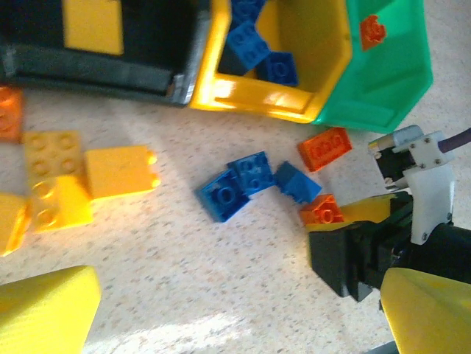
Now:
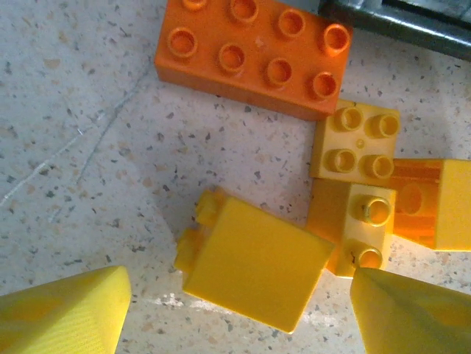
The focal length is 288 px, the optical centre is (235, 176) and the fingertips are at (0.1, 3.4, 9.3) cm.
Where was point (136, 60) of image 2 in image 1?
out of view
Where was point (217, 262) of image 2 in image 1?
out of view
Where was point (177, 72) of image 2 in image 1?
out of view
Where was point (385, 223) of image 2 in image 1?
[51, 194]
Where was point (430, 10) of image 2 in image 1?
[43, 74]
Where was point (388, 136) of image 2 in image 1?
[73, 146]
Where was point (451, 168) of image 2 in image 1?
[91, 155]
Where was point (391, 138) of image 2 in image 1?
[76, 146]
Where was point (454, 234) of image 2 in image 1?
[107, 187]
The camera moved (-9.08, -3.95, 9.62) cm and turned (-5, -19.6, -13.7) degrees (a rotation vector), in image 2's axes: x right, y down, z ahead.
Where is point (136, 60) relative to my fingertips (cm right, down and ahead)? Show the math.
Same point in image 1: out of view, so can't triangulate
Estimated depth ≈ 10.6 cm
Right of the camera = (x − centre x) × depth / focal length = (136 − 235) × 10.6 / 288 = -3.6 cm
Down from the camera = (y − centre y) × depth / focal length = (60 − 176) × 10.6 / 288 = -4.3 cm
From the fingertips = (right, down, depth) − fingertips = (-3.6, -4.3, 10.6) − (0.1, 3.4, 9.3) = (-3.7, -7.7, 1.3) cm
Would closing now pinch that exact spot? no
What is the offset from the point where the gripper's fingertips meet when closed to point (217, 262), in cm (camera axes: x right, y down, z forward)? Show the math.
Same point in image 1: out of view, so can't triangulate
Estimated depth ≈ 8.4 cm
Right of the camera = (x − centre x) × depth / focal length = (217 − 235) × 8.4 / 288 = -0.5 cm
Down from the camera = (y − centre y) × depth / focal length = (262 − 176) × 8.4 / 288 = 2.5 cm
From the fingertips = (right, down, depth) − fingertips = (-0.5, 2.5, 8.4) − (0.1, 3.4, 9.3) = (-0.6, -0.9, -0.9) cm
Would closing now pinch that exact spot? maybe
